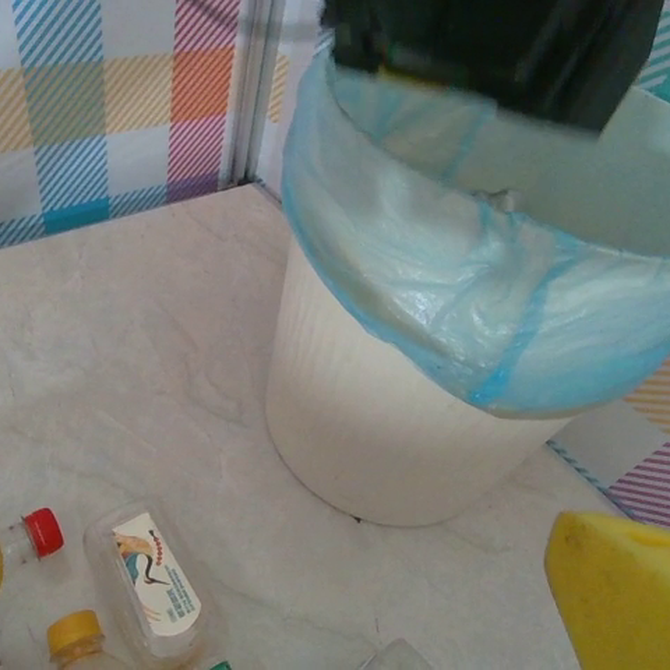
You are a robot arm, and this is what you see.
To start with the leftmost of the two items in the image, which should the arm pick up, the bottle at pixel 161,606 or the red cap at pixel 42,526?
The red cap

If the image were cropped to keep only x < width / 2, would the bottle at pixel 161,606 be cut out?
No

